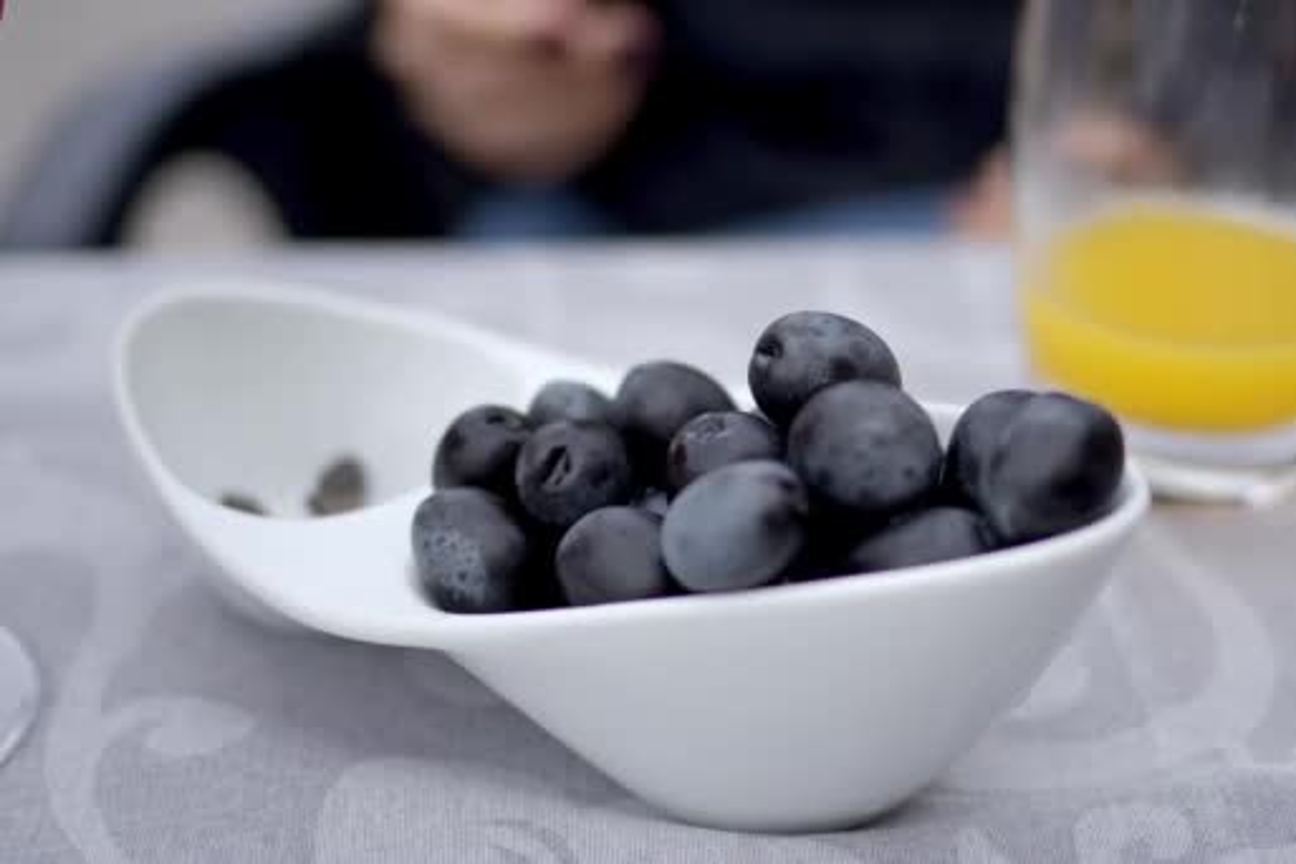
(1) Which of these two is further from the camera: the white ceramic bowl, the orange juice seen at column 1196, row 319?
[a] the white ceramic bowl [b] the orange juice
Solution: [b] the orange juice
(2) Quick check: how far is the white ceramic bowl seen at column 579, row 673 from the orange juice seen at column 1196, row 319?
[a] 17 centimetres [b] 37 centimetres [c] 173 centimetres [d] 79 centimetres
Solution: [a] 17 centimetres
